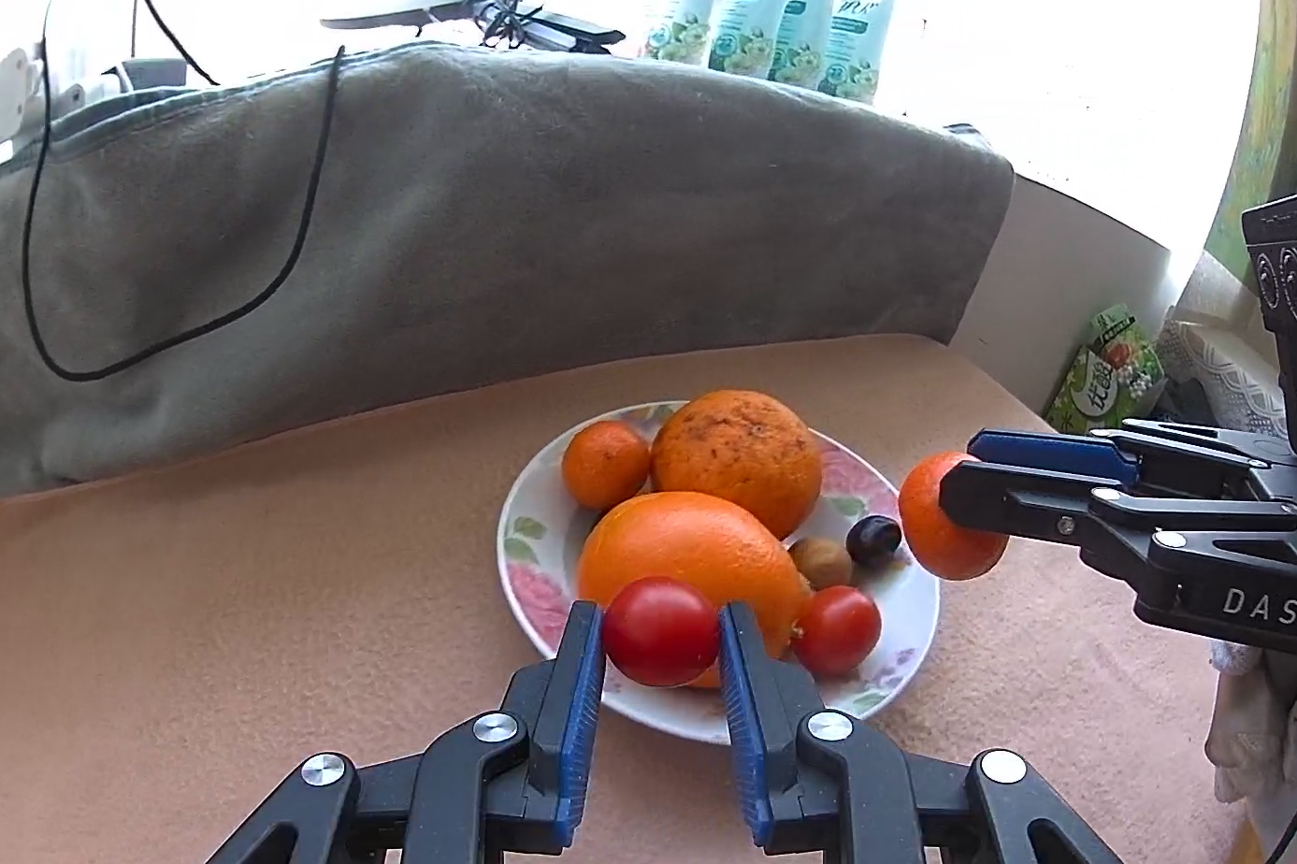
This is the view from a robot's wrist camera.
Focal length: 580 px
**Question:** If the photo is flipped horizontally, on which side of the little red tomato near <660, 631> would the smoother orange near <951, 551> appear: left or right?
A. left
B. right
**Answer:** A

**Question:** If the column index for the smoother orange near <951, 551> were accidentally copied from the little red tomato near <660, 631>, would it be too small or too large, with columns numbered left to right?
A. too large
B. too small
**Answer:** B

